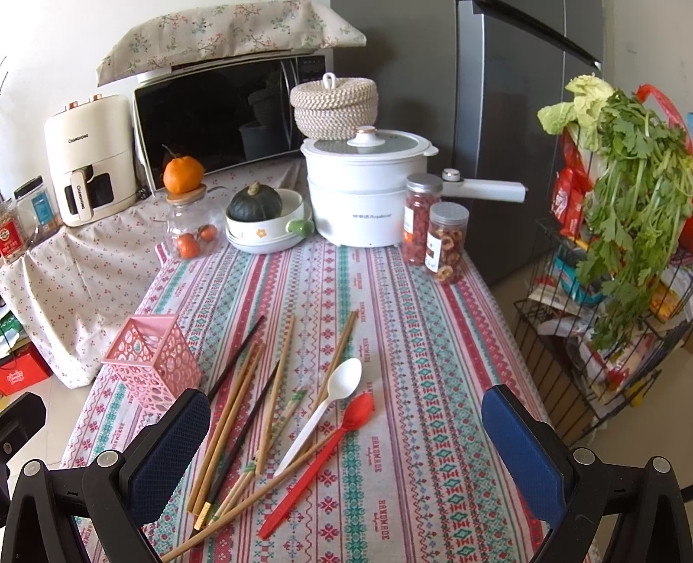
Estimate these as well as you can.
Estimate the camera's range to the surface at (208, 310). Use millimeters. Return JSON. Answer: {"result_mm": 470}
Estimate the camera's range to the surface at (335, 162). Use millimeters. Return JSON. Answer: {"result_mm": 482}
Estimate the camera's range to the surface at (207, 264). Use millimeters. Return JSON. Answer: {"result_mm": 573}
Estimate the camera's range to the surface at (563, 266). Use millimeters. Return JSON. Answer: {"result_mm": 441}
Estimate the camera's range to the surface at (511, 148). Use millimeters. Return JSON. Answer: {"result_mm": 668}
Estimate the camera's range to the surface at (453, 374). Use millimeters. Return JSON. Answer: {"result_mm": 364}
